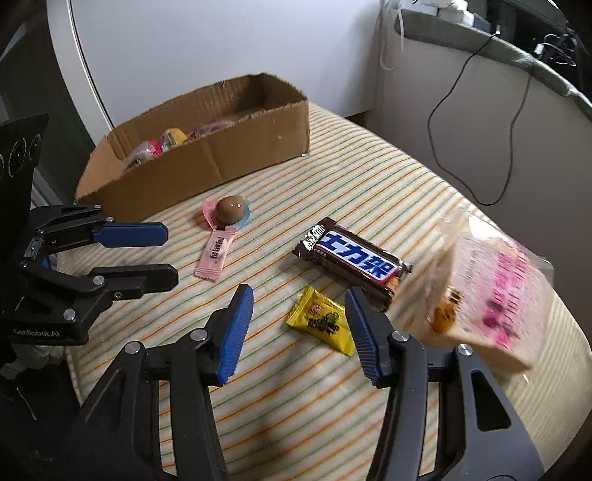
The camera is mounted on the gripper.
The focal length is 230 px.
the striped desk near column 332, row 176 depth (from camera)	21.3 centimetres
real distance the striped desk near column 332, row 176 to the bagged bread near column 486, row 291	16.6 centimetres
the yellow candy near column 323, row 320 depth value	13.1 centimetres
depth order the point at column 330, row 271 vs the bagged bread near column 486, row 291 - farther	the point at column 330, row 271
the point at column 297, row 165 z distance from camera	22.8 centimetres
